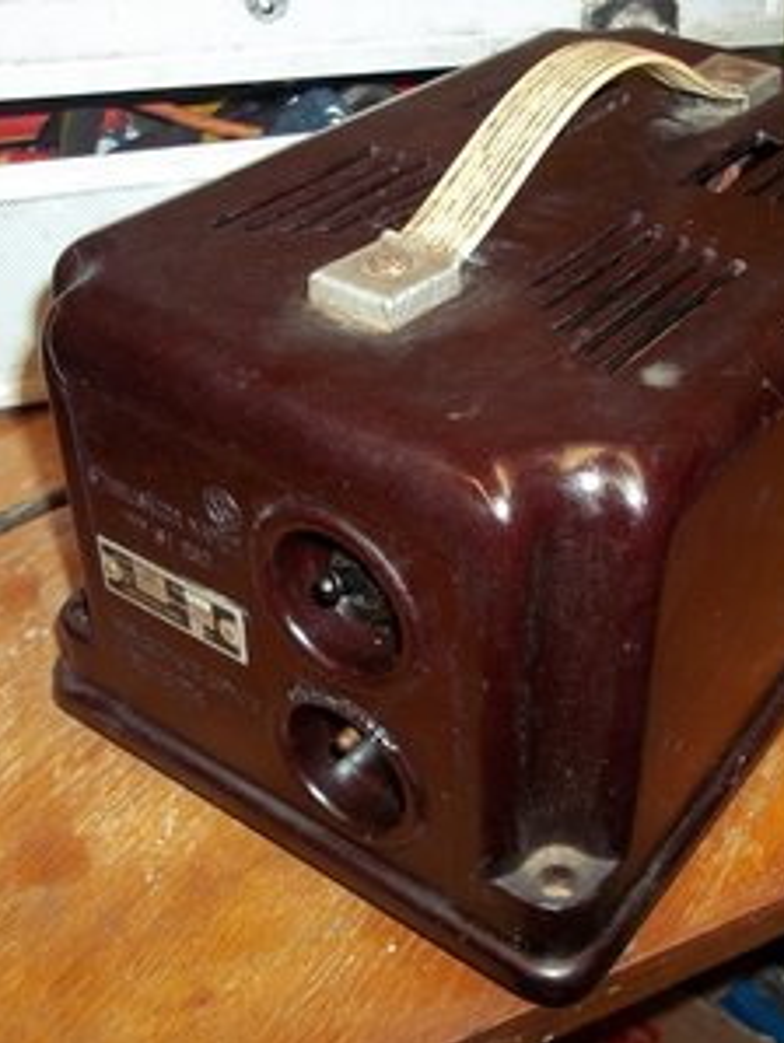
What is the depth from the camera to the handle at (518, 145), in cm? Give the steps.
Edge pixels: (309, 304), (678, 59)
Real span parallel to the image plane: about 12.5 cm
Apparent span = sqrt((678 - 309)^2 + (304 - 59)^2) = 443 px
Focal length: about 1290 px
Distance = focal length * real span / apparent span = 1290 * 12.5 / 443 = 36.4 cm
